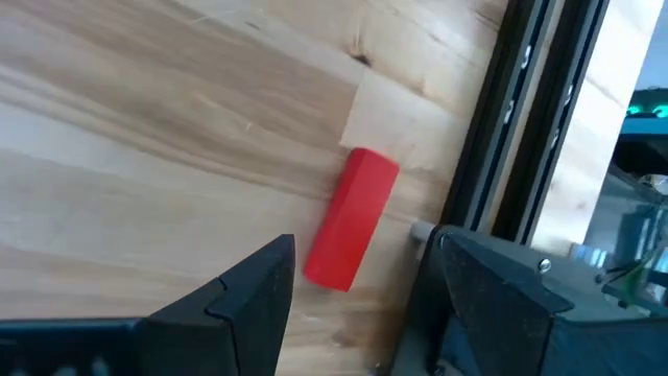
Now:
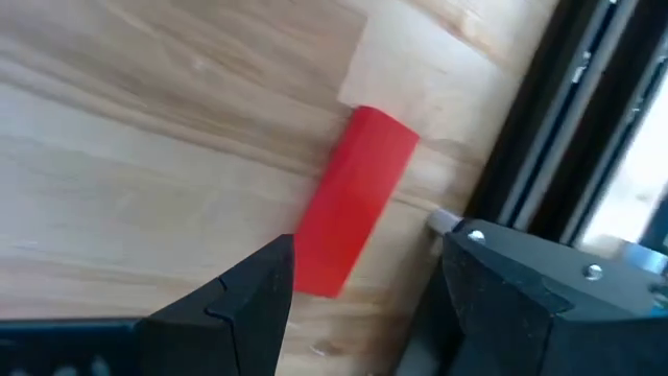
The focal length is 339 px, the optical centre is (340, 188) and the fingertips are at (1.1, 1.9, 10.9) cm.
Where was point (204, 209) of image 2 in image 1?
[248, 228]
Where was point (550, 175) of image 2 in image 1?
[499, 190]
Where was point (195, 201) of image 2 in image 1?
[241, 222]
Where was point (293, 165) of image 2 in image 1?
[311, 193]
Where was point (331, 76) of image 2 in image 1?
[335, 129]
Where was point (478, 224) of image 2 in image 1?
[449, 228]
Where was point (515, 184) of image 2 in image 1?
[473, 198]
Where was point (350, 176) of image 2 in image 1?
[351, 199]
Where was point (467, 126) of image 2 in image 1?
[434, 158]
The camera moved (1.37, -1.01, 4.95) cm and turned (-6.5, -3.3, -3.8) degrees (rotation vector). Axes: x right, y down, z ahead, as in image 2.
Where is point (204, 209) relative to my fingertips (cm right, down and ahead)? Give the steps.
Same point in image 1: (248, 228)
Lens distortion: small
Without the rotation = (248, 228) rotated by (6.5, 3.3, 3.8) degrees = (268, 184)
Parallax in x = 268 − 204 = 64 px
Pixels from centre = 268 − 340 = -72 px
Depth = (focal length × move right − pixels from centre × move ahead) / parallax = (339 × 1.37 − (-72) × 4.95) / 64 = (464.43 − (-356.4)) / 64 = 820.83 / 64 = 12.8 cm
Right of the camera = (x − centre x) × depth / focal length = (204 − 340) × 12.8 / 339 = -5.1 cm
Down from the camera = (y − centre y) × depth / focal length = (209 − 188) × 12.8 / 339 = 0.8 cm
Offset = (right, down, depth) − fingertips = (-5.1, 0.8, 12.8) − (1.1, 1.9, 10.9) = (-6.2, -1.1, 1.9) cm
Between the fingers? no
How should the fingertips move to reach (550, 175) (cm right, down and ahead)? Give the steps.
Same point in image 1: (499, 190)
Lens distortion: small
Without the rotation = (499, 190) rotated by (6.5, 3.3, 3.8) degrees = (525, 162)
Parallax in x = 525 − 550 = -25 px
Pixels from centre = 525 − 340 = 185 px
Depth = (focal length × move right − pixels from centre × move ahead) / parallax = (339 × 1.37 − 185 × 4.95) / (-25) = (464.43 − 915.75) / (-25) = -451.32 / (-25) = 18.1 cm
Right of the camera = (x − centre x) × depth / focal length = (550 − 340) × 18.1 / 339 = 11.2 cm
Down from the camera = (y − centre y) × depth / focal length = (175 − 188) × 18.1 / 339 = -0.7 cm
Offset = (right, down, depth) − fingertips = (11.2, -0.7, 18.1) − (1.1, 1.9, 10.9) = (10.1, -2.6, 7.2) cm
Between the fingers? no
